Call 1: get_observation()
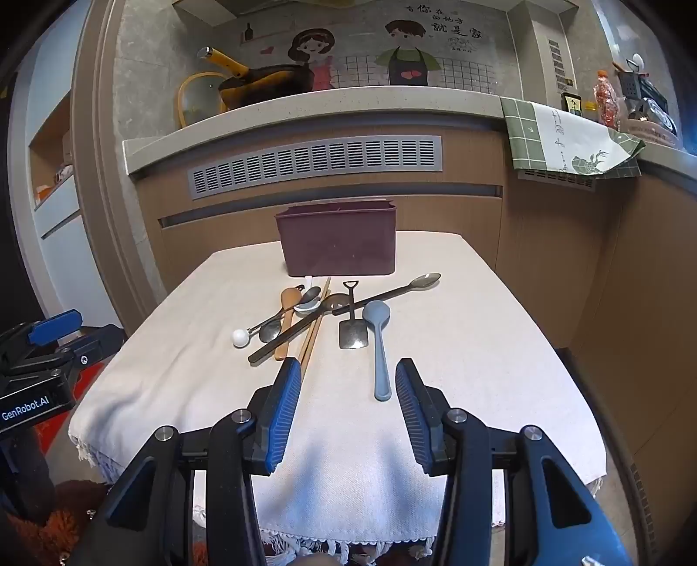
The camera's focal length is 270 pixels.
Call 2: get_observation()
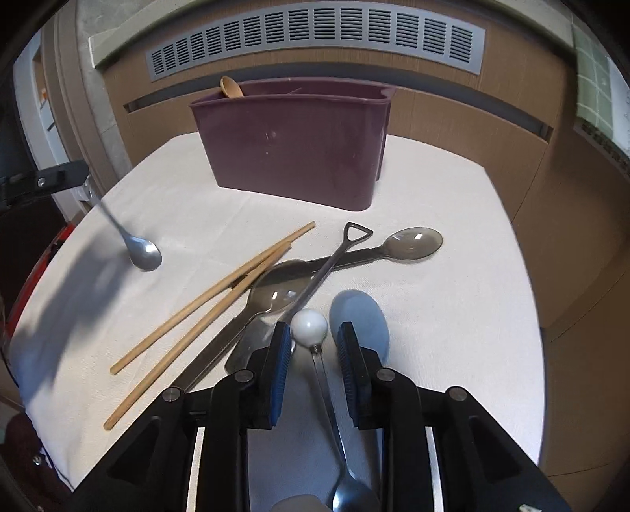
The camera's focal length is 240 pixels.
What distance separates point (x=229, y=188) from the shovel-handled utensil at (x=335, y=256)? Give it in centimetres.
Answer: The real-world distance between point (x=229, y=188) and the shovel-handled utensil at (x=335, y=256) is approximately 15cm.
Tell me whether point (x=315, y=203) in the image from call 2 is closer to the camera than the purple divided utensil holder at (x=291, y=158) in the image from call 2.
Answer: No
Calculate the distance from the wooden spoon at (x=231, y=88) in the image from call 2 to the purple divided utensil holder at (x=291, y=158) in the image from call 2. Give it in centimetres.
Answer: The distance separating the wooden spoon at (x=231, y=88) in the image from call 2 and the purple divided utensil holder at (x=291, y=158) in the image from call 2 is roughly 13cm.
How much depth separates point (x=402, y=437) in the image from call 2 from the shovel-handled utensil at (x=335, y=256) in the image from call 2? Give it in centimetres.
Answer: Along the optical axis, the shovel-handled utensil at (x=335, y=256) in the image from call 2 lies beyond point (x=402, y=437) in the image from call 2 by 13cm.
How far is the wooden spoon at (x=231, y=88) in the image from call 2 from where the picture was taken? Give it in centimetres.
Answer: Measured from the camera, the wooden spoon at (x=231, y=88) in the image from call 2 is 20cm away.
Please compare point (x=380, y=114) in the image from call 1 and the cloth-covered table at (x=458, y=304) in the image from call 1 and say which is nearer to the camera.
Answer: Of point (x=380, y=114) in the image from call 1 and the cloth-covered table at (x=458, y=304) in the image from call 1, the shallower in depth is the cloth-covered table at (x=458, y=304) in the image from call 1.
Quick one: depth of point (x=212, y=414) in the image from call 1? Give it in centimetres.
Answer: The picture puts point (x=212, y=414) in the image from call 1 at a depth of 21cm.
